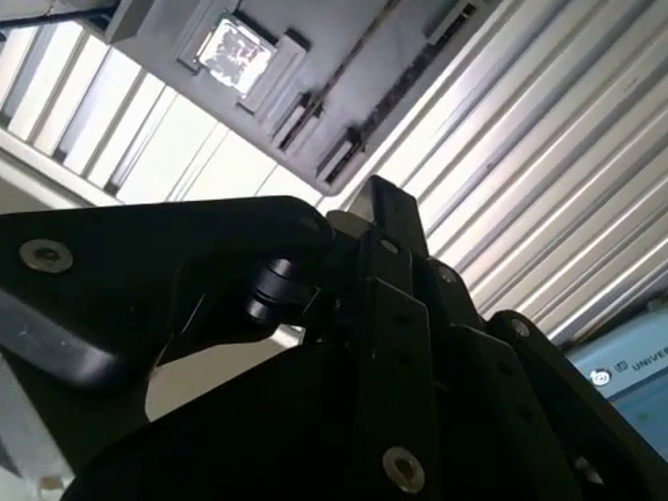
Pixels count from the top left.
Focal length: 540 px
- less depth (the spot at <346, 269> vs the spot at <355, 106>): the spot at <346, 269>
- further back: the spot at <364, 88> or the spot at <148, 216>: the spot at <364, 88>
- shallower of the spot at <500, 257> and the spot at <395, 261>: the spot at <395, 261>
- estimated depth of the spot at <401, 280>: 4 inches
